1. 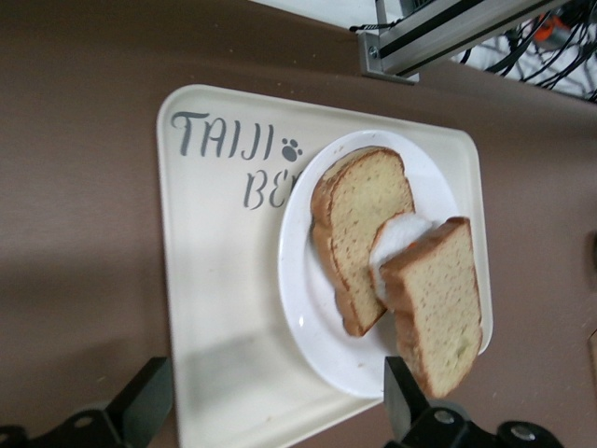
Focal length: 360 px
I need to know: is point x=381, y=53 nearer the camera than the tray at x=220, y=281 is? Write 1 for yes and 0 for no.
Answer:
0
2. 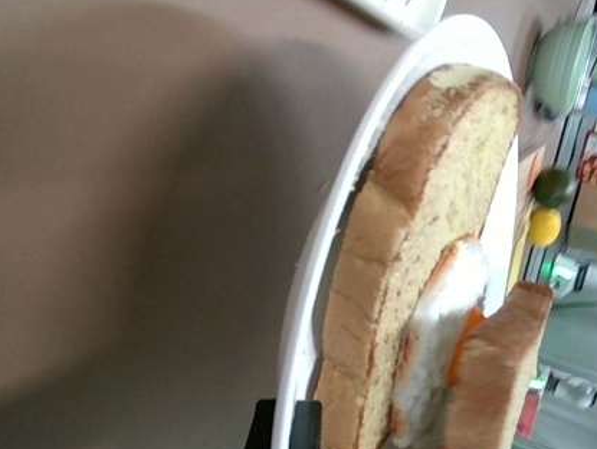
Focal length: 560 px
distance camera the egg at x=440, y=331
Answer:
189 mm
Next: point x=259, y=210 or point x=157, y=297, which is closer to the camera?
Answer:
point x=157, y=297
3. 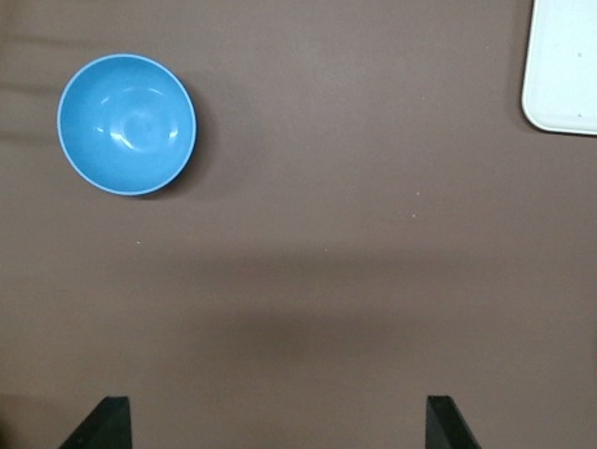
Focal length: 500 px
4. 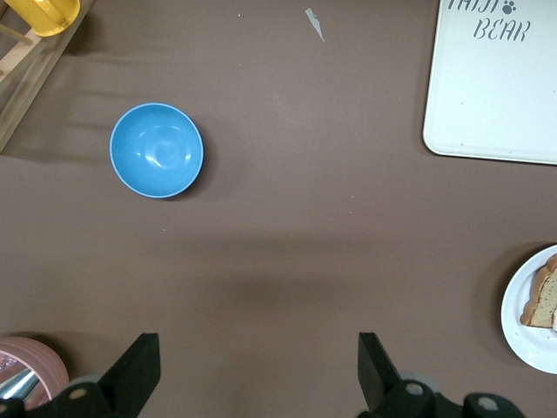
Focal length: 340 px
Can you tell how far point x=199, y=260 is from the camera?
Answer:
558 mm
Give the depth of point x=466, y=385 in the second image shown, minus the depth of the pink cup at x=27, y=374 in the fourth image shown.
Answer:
-347 mm
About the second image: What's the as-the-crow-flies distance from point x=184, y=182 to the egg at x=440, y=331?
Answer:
100 mm
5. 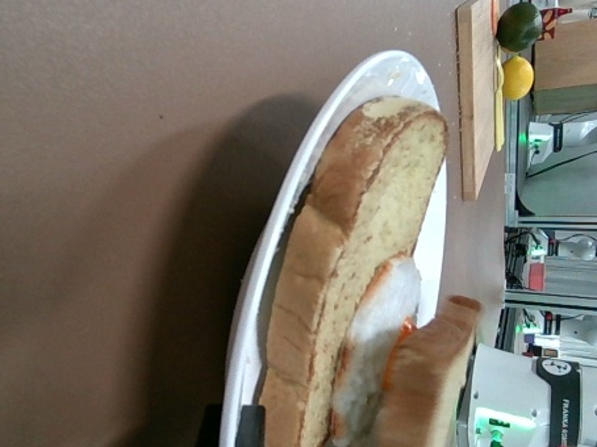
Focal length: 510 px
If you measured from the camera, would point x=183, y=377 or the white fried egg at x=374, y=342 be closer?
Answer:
point x=183, y=377
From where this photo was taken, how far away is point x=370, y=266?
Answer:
183 mm
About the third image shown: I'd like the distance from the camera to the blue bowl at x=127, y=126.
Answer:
532 mm
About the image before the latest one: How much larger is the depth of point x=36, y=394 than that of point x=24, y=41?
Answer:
76 mm
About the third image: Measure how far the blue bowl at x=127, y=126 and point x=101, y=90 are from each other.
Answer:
43 mm
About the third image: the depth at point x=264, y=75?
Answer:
529 mm
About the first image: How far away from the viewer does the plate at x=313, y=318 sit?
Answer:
294 mm
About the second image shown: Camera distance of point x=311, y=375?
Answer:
164 mm
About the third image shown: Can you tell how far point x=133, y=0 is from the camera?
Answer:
523 mm
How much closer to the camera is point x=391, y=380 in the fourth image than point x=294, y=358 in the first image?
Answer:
182 mm
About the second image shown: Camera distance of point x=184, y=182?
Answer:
184 mm
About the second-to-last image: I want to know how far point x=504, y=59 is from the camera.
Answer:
517 mm
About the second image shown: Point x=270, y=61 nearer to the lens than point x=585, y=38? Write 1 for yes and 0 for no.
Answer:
1
